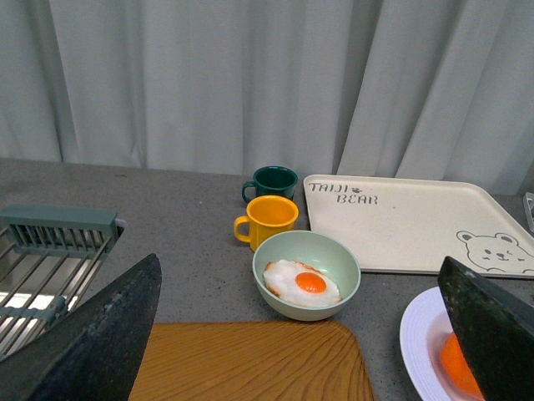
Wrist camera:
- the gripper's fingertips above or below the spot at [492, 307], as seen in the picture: above
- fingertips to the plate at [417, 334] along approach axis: 7 inches
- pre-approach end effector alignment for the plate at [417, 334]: right by 6 inches, down by 10 inches
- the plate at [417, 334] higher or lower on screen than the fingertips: lower
